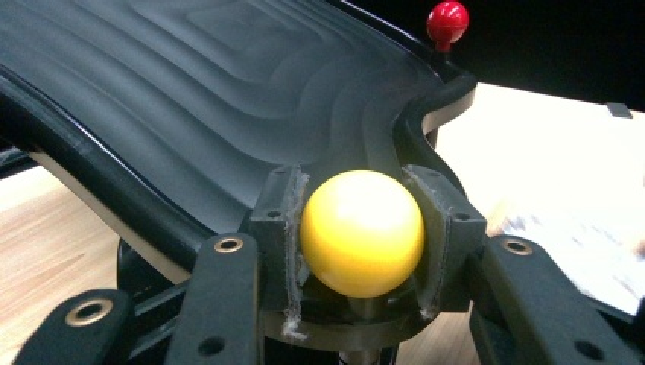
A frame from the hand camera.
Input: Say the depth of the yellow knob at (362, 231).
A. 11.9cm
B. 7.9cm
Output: B
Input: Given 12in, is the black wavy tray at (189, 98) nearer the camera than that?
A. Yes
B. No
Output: A
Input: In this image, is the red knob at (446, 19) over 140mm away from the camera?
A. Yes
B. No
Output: A
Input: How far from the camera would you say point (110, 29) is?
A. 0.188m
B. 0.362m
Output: A
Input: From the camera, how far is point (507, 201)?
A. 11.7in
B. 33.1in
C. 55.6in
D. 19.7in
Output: A
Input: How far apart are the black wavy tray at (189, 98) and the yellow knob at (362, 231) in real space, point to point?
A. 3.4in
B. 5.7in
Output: B
